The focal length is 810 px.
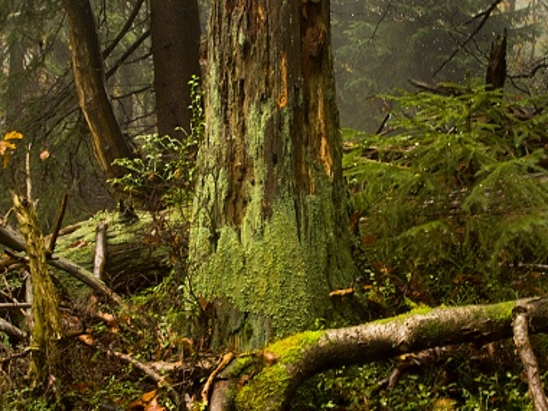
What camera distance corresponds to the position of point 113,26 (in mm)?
11955

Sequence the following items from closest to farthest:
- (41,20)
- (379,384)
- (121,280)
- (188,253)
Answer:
(379,384), (188,253), (121,280), (41,20)

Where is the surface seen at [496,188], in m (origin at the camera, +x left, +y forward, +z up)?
(-1.37, 4.94, 0.11)

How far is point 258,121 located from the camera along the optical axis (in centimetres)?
444

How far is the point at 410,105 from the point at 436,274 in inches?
46.2

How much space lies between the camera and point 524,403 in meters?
3.86

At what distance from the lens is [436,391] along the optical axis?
13.1 feet

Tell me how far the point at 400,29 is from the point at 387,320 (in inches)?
714

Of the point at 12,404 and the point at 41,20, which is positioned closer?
the point at 12,404

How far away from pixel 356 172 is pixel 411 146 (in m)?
0.51

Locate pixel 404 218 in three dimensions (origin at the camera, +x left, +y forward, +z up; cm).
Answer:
(-84, 517, -8)

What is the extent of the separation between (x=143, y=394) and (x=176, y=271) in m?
0.81

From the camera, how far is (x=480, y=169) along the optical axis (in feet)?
16.1

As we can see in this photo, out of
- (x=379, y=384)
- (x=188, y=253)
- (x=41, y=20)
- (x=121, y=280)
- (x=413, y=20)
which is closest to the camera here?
(x=379, y=384)

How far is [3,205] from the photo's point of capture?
10330mm

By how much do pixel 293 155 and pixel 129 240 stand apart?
2305 millimetres

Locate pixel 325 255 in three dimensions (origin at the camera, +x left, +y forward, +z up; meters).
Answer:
(-0.28, 4.42, -0.26)

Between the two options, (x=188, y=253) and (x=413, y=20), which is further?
(x=413, y=20)

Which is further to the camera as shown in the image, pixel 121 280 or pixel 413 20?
pixel 413 20

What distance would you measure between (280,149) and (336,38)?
66.0 feet

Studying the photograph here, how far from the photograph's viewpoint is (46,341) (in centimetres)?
454

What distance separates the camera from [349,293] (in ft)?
14.5

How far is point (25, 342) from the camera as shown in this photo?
4.93m
